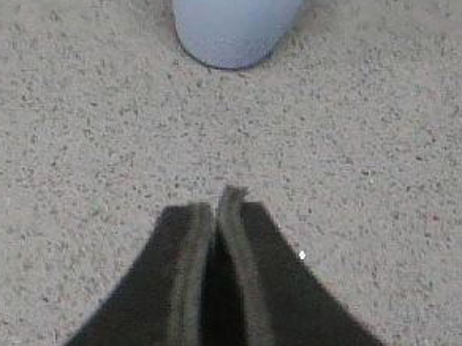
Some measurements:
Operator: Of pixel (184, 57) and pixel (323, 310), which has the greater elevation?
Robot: Pixel (323, 310)
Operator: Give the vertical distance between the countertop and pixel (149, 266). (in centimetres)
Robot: 21.1 cm
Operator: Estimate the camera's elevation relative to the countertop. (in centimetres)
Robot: 30.2 cm
